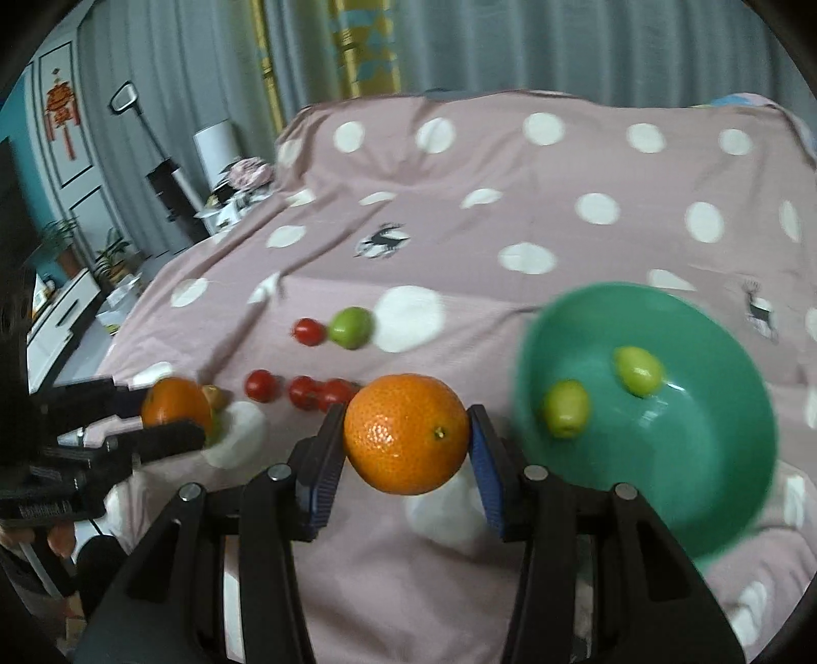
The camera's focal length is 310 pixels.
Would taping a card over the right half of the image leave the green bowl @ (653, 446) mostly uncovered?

no

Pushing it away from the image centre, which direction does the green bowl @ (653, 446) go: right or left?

right

